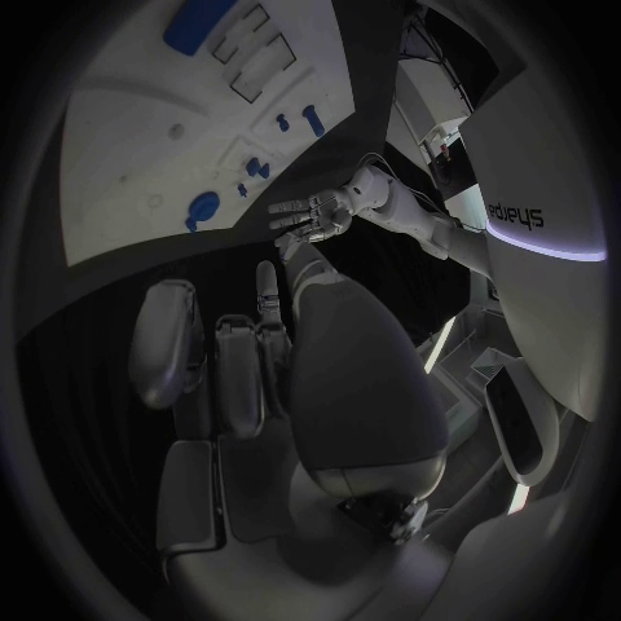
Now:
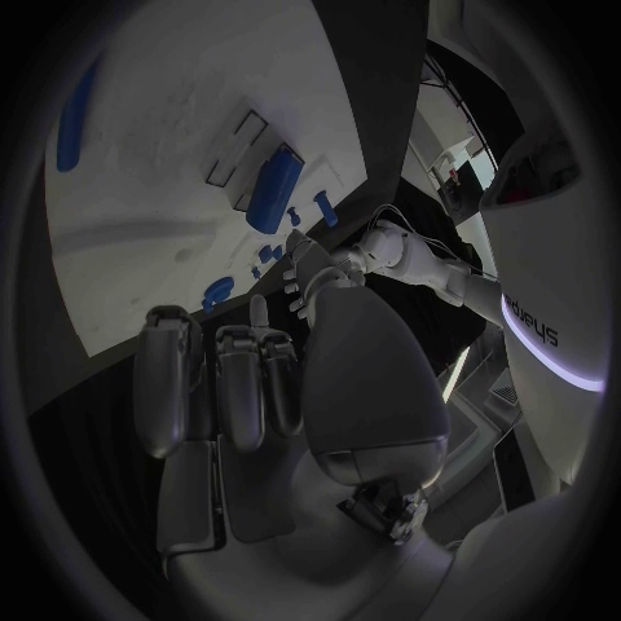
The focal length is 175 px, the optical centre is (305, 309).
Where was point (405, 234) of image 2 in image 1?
[391, 180]
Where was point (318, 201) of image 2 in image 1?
[307, 116]
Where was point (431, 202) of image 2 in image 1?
[421, 173]
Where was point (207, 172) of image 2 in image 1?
[214, 46]
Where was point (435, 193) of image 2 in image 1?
[425, 166]
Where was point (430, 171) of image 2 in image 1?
[421, 144]
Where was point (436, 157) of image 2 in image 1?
[428, 131]
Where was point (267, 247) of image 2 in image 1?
[255, 160]
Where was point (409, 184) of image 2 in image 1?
[399, 153]
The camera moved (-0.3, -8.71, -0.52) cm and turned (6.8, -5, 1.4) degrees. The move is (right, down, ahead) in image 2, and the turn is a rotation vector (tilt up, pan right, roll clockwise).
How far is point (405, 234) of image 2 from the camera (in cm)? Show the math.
In image 1: (391, 180)
Lens distortion: too large to triangulate
Estimated depth ≈ 40.7 cm
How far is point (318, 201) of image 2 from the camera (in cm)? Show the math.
In image 1: (307, 116)
Lens distortion: too large to triangulate
Estimated depth ≈ 23.0 cm
